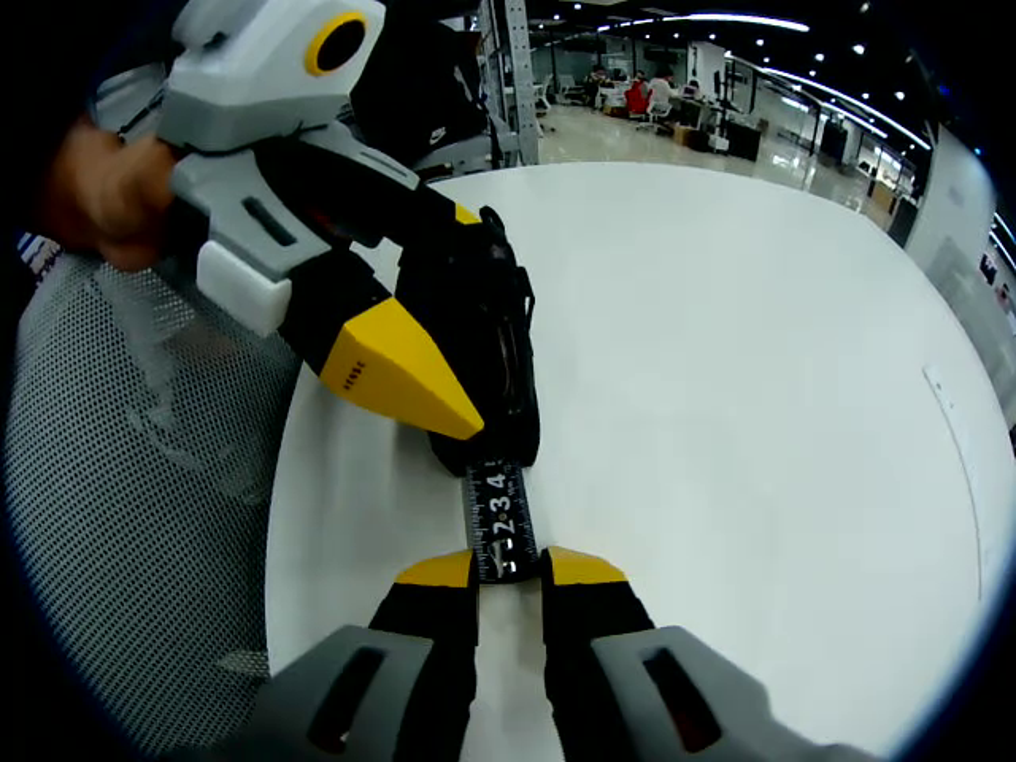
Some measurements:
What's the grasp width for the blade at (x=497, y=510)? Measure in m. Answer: That'd be about 0.023 metres.
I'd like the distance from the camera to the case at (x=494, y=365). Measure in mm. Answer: Close to 109 millimetres.
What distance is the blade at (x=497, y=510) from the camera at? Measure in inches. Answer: Roughly 4.7 inches from the viewpoint.
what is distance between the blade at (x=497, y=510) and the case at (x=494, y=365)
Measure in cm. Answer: About 5.3 centimetres.
